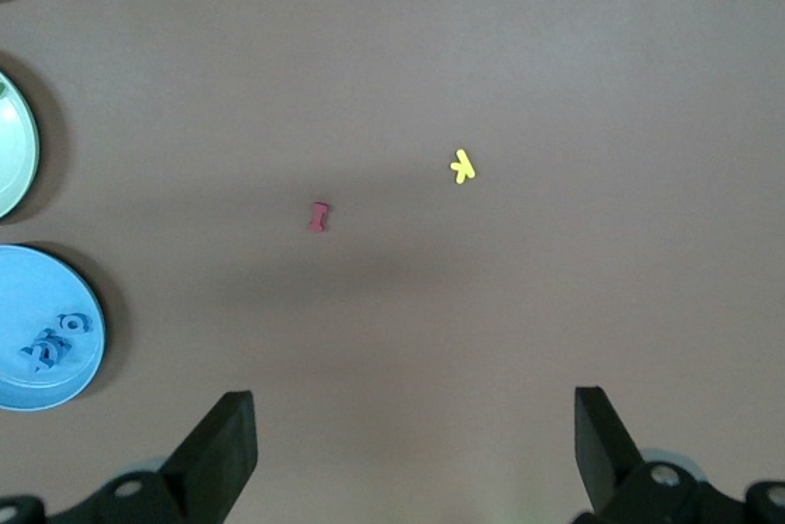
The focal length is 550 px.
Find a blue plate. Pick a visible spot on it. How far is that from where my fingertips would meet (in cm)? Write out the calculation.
Where the fingertips would meet: at (416, 396), depth: about 16.4 cm
Blue plate: at (54, 330), depth: about 62.4 cm
Forward = object depth - fingertip depth = 62.4 - 16.4 = 46.0 cm
Right of the fingertips: about -45.2 cm
Down from the fingertips: about 9.3 cm
Total distance = sqrt(forward^2 + right^2 + down^2) = sqrt(46.0^2 + (-45.2)^2 + 9.3^2) = 65.2 cm
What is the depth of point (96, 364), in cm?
61.2
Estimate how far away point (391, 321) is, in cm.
62.6
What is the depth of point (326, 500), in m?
0.670
